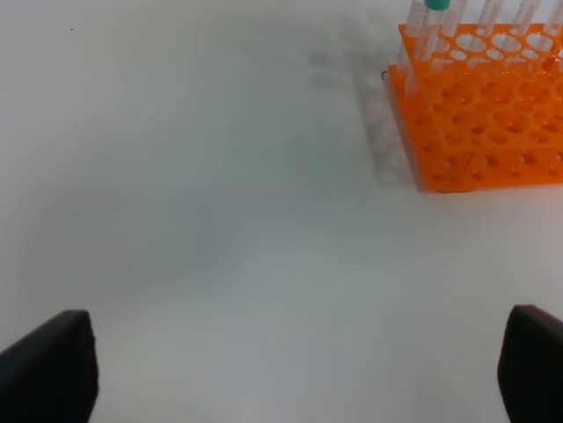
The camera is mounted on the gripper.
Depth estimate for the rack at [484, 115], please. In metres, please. 0.482 m
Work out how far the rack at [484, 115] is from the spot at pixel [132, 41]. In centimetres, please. 37.4 cm
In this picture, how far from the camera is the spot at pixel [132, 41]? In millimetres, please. 586 mm
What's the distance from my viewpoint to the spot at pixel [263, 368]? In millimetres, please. 369 mm
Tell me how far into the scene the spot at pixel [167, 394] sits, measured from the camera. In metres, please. 0.354 m
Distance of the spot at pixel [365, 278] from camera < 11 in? no
